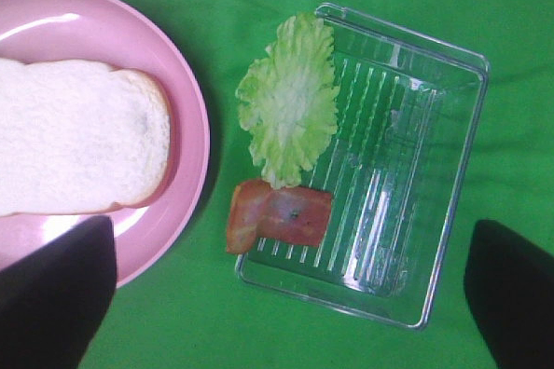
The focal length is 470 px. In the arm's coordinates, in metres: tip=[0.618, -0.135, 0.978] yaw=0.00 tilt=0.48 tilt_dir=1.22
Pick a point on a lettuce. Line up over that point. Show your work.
Lettuce: pixel (286, 92)
Going straight down, the gripper lands at: (242, 206)
Gap right in the image: about 0.028 m
Gap up in the image: about 0.069 m
Image right, in the arm's axes = (cos(yaw), sin(yaw)) = (cos(0.00), sin(0.00)) = (1.000, 0.000)
Image up, in the arm's axes = (-sin(yaw), cos(yaw)) = (0.000, 1.000)
Move = gap right * image right + gap up * image up = 0.028 * (1.000, 0.000) + 0.069 * (0.000, 1.000) = (0.028, 0.069) m
Target = tip + move = (0.618, -0.135) + (0.028, 0.069) = (0.646, -0.066) m
Length of the move = sqrt(0.028^2 + 0.069^2) = 0.074 m
Already lined up (within 0.02 m)? 0.074 >= 0.02, so no
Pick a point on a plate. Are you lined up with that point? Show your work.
Plate: pixel (49, 21)
Going straight down, the gripper lands at: (242, 206)
Gap right in the image: about -0.126 m
Gap up in the image: about 0.121 m
Image right, in the arm's axes = (cos(yaw), sin(yaw)) = (cos(0.00), sin(0.00)) = (1.000, 0.000)
Image up, in the arm's axes = (-sin(yaw), cos(yaw)) = (0.000, 1.000)
Move = gap right * image right + gap up * image up = -0.126 * (1.000, 0.000) + 0.121 * (0.000, 1.000) = (-0.126, 0.121) m
Target = tip + move = (0.618, -0.135) + (-0.126, 0.121) = (0.492, -0.014) m
Length of the move = sqrt((-0.126)^2 + 0.121^2) = 0.175 m
Lined up (within 0.02 m)? 0.175 >= 0.02, so no
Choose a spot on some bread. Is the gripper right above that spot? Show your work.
Bread: pixel (83, 125)
Going straight down, the gripper lands at: (242, 206)
Gap right in the image: about -0.098 m
Gap up in the image: about 0.049 m
Image right, in the arm's axes = (cos(yaw), sin(yaw)) = (cos(0.00), sin(0.00)) = (1.000, 0.000)
Image up, in the arm's axes = (-sin(yaw), cos(yaw)) = (0.000, 1.000)
Move = gap right * image right + gap up * image up = -0.098 * (1.000, 0.000) + 0.049 * (0.000, 1.000) = (-0.098, 0.049) m
Target = tip + move = (0.618, -0.135) + (-0.098, 0.049) = (0.520, -0.086) m
Length of the move = sqrt((-0.098)^2 + 0.049^2) = 0.110 m
Lined up (within 0.02 m)? 0.110 >= 0.02, so no
